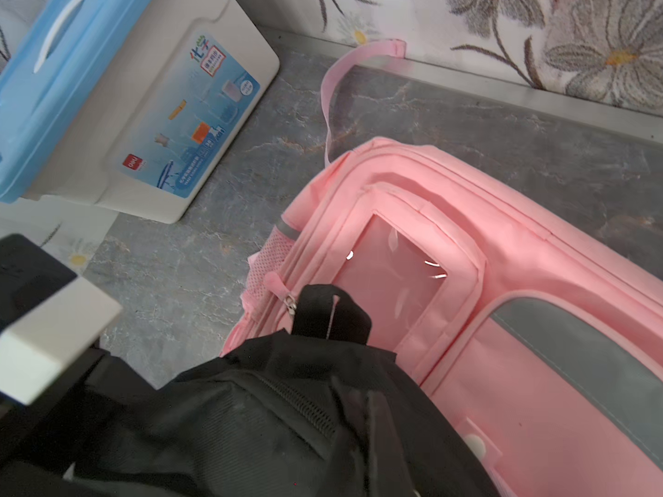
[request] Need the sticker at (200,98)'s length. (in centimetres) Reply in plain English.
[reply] About 18.1 centimetres.
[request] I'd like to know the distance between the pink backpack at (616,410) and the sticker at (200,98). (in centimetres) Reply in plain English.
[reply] Roughly 46.3 centimetres.
